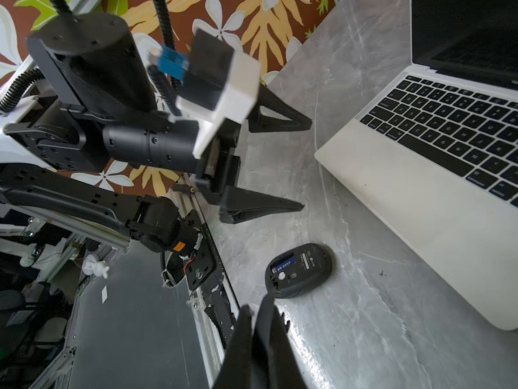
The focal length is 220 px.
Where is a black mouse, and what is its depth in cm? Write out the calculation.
Pixel: (298, 270)
Edge pixels: (265, 286), (331, 256)
Size in pixels = √((331 - 265)² + (286 - 256)²) = 72 px
Actual size ≈ 10.0 cm
Distance from the camera = focal length · actual size / size in pixels = 220 · 10.0 / 72 = 30.6 cm
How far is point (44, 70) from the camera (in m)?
0.175
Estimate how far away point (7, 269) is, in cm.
100.7
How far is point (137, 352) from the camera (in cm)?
45.5
